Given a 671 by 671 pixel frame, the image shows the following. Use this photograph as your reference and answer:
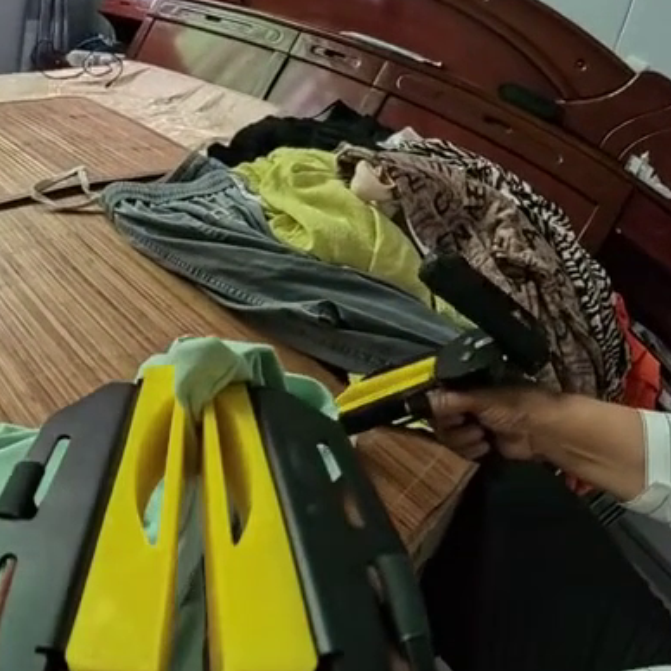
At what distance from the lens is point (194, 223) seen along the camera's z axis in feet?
2.258

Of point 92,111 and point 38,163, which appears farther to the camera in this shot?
point 92,111

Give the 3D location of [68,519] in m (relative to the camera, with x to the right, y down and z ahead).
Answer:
(-0.044, 0.031, 0.069)

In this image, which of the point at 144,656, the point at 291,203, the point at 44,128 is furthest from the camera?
the point at 44,128

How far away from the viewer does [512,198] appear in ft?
2.687

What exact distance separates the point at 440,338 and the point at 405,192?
227mm

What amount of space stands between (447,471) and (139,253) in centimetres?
55.7

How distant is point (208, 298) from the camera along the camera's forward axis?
0.699 meters

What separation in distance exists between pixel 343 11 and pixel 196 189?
1.100 m

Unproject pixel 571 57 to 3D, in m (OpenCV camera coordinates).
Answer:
(0.706, -0.760, 1.215)

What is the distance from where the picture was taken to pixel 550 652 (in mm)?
457

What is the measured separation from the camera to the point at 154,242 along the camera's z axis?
0.706 metres

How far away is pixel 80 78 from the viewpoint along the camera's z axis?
1497 mm

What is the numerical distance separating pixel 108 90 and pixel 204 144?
58.7 centimetres

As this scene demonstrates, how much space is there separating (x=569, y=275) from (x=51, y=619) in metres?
0.865

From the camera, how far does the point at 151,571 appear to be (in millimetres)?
67

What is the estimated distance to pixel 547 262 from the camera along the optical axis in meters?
0.765

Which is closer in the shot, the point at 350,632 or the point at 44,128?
the point at 350,632

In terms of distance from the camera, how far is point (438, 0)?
4.334 ft

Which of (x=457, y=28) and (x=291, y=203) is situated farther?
(x=457, y=28)

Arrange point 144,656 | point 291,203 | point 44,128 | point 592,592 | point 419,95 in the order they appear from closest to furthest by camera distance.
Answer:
point 144,656 < point 592,592 < point 291,203 < point 44,128 < point 419,95

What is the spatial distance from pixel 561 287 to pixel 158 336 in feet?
2.034

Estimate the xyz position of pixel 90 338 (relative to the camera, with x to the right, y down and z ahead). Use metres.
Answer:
(-0.298, -0.001, 0.547)
